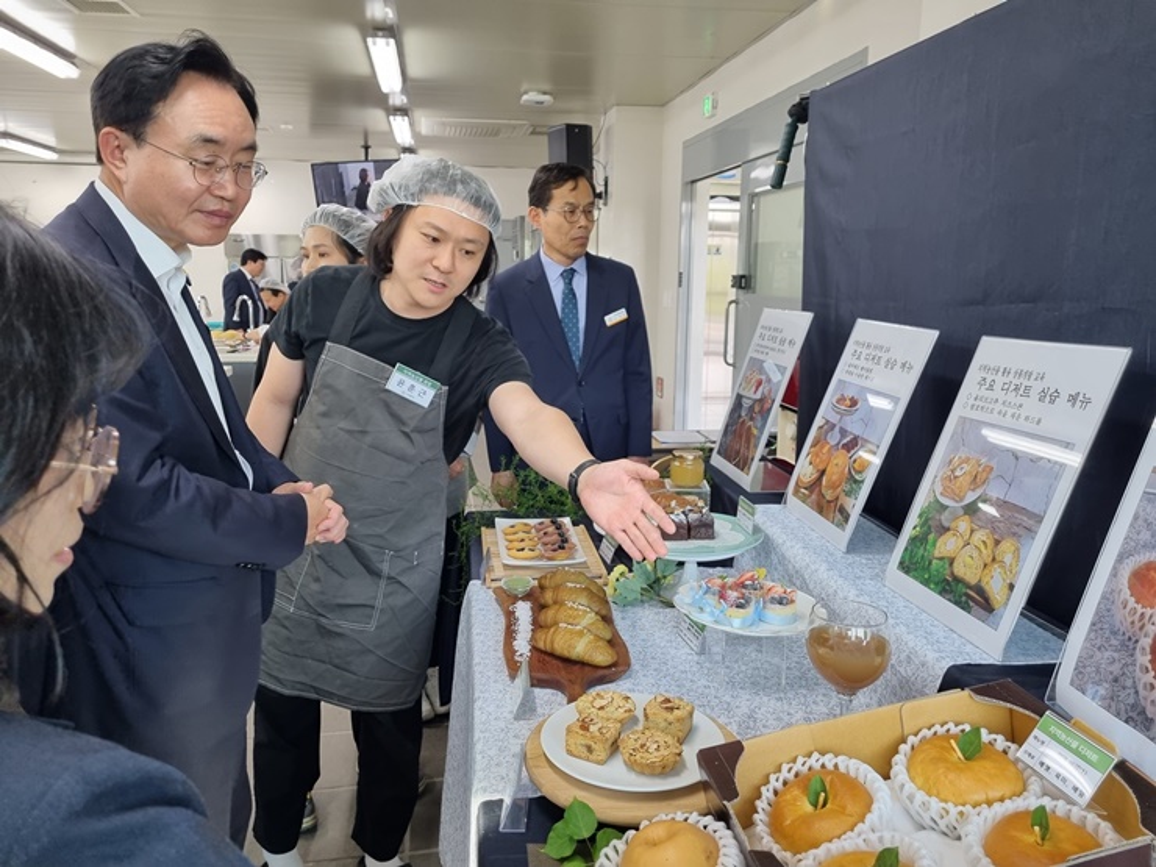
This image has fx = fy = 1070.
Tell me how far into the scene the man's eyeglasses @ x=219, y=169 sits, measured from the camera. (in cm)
138.1 centimetres

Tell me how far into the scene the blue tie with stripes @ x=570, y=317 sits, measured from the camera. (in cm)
277.4 centimetres

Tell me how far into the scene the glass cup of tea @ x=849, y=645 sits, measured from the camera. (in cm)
119.1 centimetres

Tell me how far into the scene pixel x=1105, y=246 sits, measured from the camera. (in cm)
123.9 centimetres

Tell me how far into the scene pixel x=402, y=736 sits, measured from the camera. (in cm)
186.3 centimetres

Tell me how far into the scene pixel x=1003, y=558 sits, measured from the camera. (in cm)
120.1 centimetres

